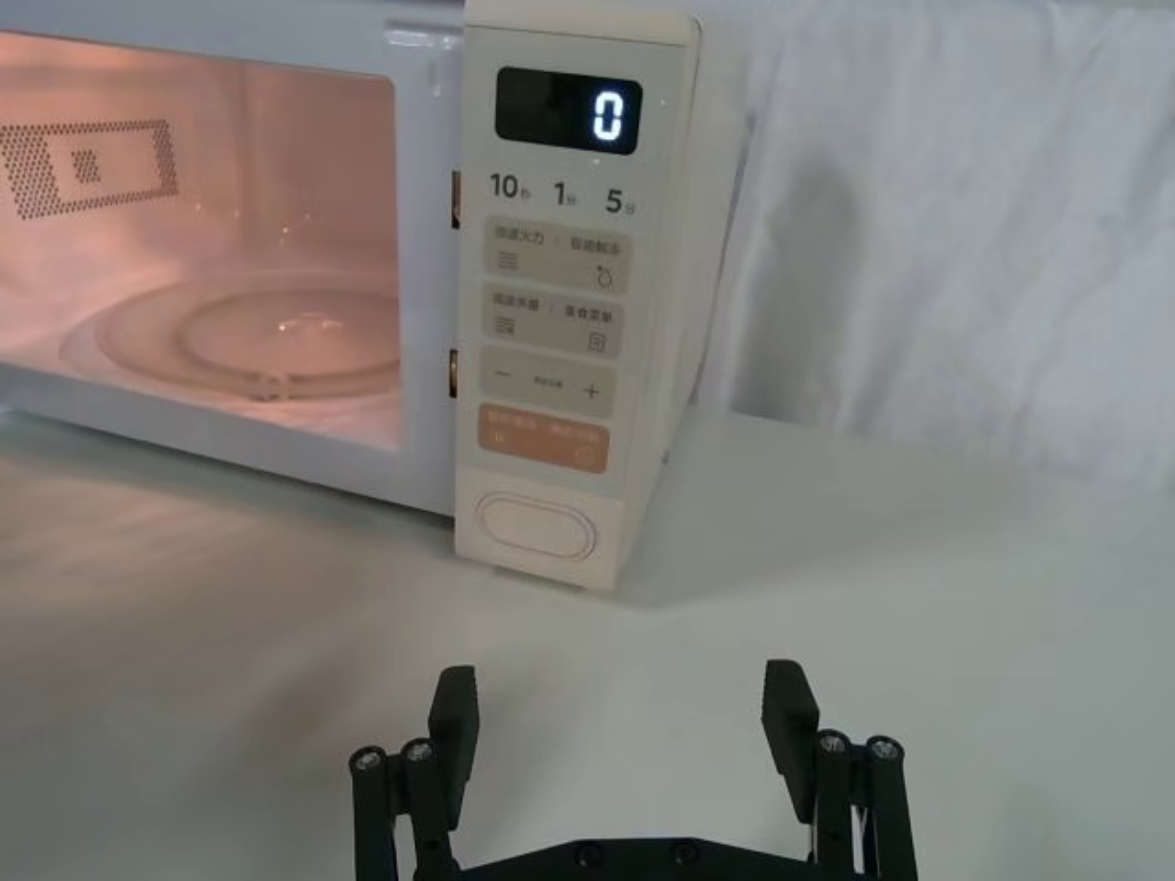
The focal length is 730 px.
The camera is 0.241 m above the table.
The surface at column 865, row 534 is 0.000 m above the table.
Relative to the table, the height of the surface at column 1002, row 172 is 0.192 m.
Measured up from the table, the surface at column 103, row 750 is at 0.000 m.
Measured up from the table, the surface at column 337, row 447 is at 0.041 m.
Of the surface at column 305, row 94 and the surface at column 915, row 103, the surface at column 915, row 103 is higher.
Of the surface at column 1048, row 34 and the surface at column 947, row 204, the surface at column 947, row 204 is lower.
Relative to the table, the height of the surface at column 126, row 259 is 0.069 m.
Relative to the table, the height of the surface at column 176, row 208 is 0.097 m.
